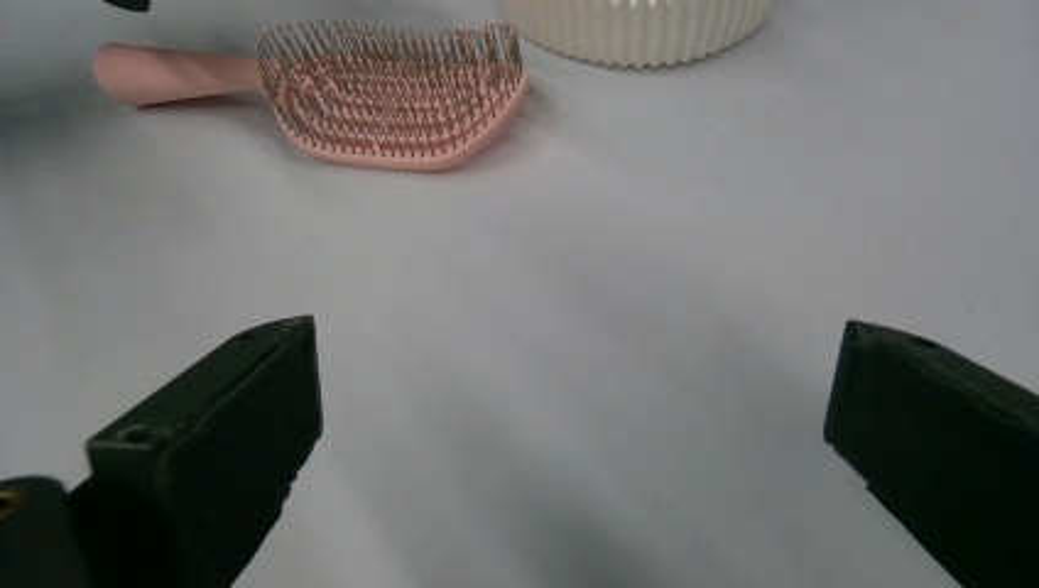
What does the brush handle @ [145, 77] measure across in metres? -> My estimate is 0.022 meters.
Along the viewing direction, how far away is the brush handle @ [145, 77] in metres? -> 0.259 meters, roughly.
